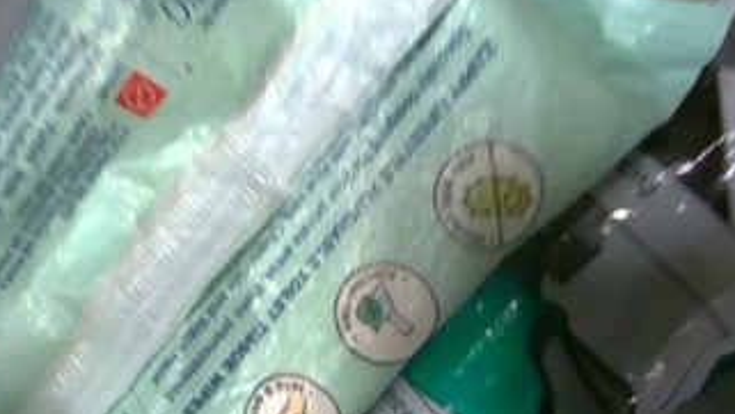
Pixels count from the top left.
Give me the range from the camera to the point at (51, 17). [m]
0.096 m.
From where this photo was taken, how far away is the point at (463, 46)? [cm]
8.9 cm.
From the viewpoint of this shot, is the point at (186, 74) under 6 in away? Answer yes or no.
Yes.
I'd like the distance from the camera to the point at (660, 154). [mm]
105 mm.
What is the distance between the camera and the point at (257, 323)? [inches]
3.8 in.
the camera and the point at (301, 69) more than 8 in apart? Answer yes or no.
No.
